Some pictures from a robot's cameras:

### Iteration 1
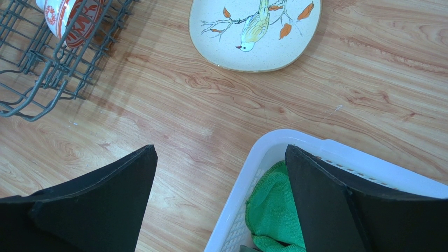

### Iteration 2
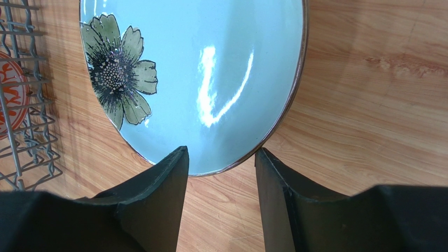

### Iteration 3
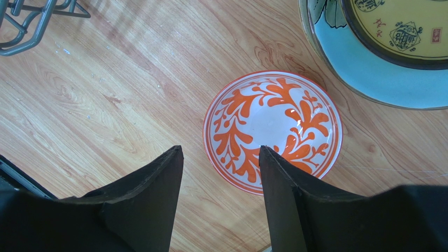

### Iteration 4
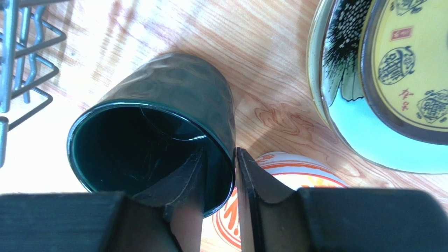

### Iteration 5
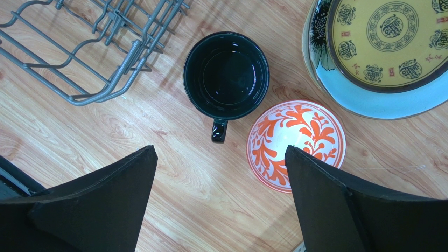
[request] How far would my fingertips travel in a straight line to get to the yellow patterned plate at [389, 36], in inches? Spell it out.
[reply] Ten inches.
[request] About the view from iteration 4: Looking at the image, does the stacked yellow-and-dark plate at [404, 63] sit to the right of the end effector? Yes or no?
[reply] Yes.
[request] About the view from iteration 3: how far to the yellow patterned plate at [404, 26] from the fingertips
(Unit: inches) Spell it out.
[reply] Seven inches.
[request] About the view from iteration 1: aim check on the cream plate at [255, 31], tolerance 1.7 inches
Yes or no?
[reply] No.
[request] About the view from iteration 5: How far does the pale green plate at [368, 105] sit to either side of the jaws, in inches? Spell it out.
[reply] Right: seven inches.
